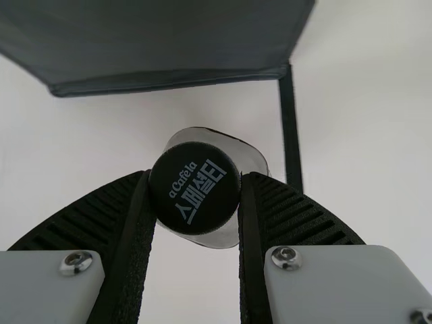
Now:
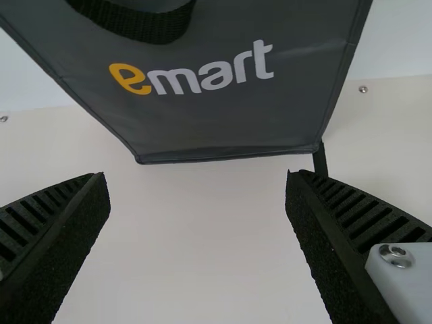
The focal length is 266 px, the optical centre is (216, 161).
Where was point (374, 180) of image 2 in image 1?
[348, 111]
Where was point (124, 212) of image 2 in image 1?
[44, 160]
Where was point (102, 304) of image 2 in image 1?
hidden
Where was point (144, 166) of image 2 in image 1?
[64, 99]
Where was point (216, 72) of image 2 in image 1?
out of view
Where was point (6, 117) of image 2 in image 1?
out of view
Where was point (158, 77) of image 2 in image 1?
out of view
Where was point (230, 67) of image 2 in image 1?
out of view
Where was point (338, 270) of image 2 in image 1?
on the gripper
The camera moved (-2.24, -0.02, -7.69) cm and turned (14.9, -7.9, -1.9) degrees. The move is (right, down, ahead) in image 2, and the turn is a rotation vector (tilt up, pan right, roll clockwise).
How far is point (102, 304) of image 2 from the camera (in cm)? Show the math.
Match in image 1: hidden, so can't triangulate
Depth by eye ≈ 36.8 cm
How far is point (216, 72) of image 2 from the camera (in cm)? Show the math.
Match in image 1: out of view, so can't triangulate
Depth by eye ≈ 23.5 cm
